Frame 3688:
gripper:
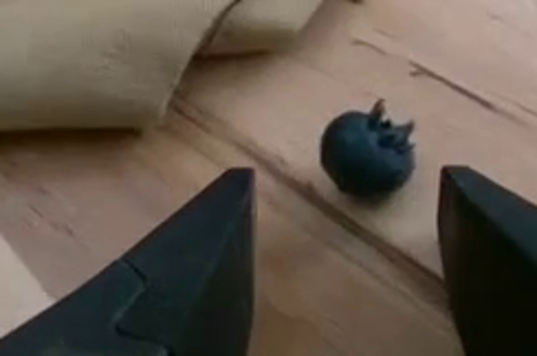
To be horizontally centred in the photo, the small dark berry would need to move left.
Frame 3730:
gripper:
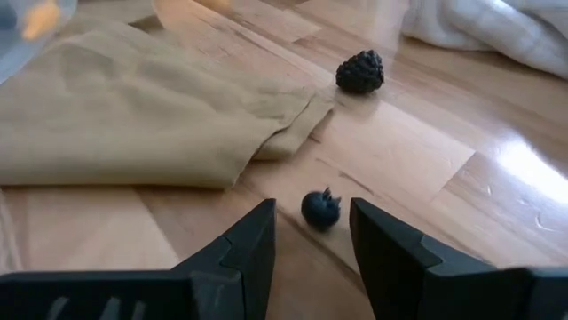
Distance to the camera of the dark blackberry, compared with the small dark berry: farther.
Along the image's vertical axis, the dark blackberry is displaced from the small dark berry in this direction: up.
